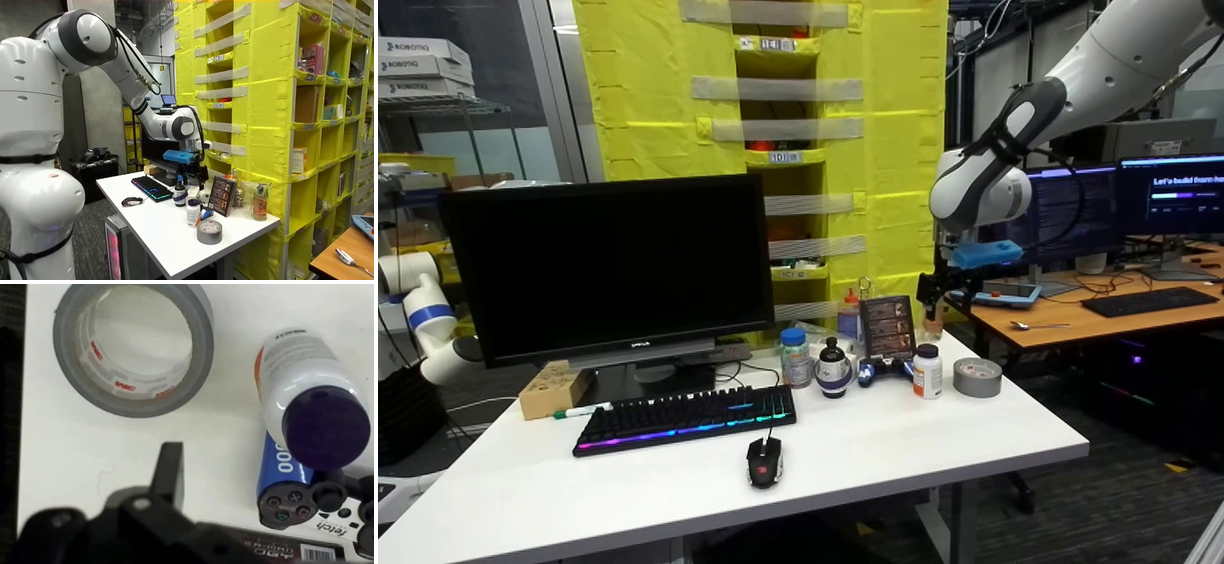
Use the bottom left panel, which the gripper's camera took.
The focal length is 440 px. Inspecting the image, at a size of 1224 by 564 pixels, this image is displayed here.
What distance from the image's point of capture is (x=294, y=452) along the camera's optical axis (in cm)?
24.0

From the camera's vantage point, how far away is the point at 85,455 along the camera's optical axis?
1.244 feet

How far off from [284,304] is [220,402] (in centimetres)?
9.0

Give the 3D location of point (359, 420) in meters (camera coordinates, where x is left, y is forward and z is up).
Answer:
(-0.092, 0.230, 0.002)

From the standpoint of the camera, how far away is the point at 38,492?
39.8 cm

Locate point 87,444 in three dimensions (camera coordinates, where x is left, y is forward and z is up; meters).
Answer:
(0.082, 0.375, -0.017)

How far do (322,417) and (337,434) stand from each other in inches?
0.52

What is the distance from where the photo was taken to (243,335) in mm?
327

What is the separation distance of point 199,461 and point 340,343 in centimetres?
14.8

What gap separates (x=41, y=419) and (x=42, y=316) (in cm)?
8.4

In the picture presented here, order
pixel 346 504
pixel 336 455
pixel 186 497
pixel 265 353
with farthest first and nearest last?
pixel 186 497
pixel 346 504
pixel 265 353
pixel 336 455

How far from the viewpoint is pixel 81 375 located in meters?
0.298

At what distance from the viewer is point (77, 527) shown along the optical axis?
10.8 centimetres

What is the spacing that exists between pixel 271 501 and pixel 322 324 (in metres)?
0.138

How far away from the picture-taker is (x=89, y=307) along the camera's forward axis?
0.292 metres

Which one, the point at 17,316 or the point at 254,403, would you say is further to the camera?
the point at 17,316

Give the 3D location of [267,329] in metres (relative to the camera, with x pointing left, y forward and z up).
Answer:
(-0.060, 0.324, 0.071)

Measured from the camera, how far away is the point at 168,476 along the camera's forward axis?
0.132 meters

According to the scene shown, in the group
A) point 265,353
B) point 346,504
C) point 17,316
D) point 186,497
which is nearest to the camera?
point 265,353

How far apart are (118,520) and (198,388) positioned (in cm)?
19.1

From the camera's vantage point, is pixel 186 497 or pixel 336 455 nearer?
pixel 336 455

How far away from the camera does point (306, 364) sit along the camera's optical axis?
0.254 m

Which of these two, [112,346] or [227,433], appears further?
[227,433]
